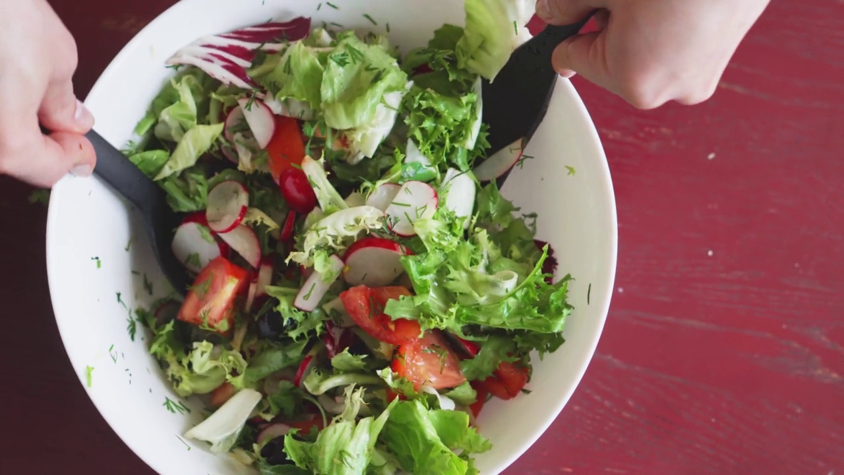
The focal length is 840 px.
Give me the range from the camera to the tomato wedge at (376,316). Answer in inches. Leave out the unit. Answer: 15.8
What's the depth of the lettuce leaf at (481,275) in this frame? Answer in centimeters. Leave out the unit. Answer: 40.3
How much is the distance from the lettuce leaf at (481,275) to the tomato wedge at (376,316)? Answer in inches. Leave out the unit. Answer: 2.1
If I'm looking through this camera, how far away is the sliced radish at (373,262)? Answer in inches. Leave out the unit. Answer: 16.2
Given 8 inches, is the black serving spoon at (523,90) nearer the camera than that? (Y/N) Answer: N
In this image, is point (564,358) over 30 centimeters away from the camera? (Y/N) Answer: Y
